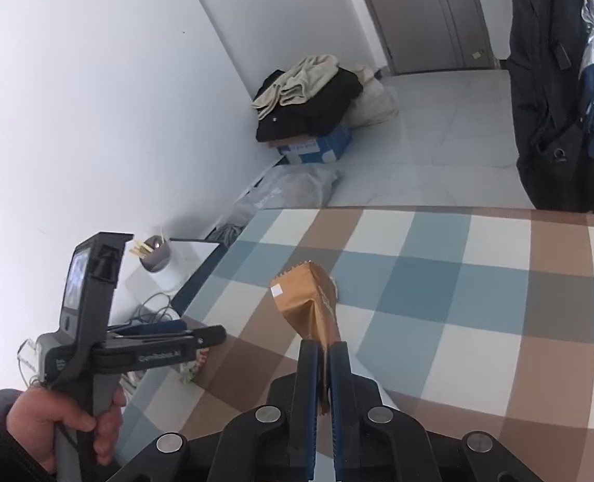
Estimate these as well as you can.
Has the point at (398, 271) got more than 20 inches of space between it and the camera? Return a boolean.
false

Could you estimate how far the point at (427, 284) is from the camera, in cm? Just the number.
25.8

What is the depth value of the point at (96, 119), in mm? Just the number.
879

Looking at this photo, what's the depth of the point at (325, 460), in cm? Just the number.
18.7

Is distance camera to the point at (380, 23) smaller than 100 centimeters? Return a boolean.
false

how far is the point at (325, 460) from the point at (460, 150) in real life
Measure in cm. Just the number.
125.6

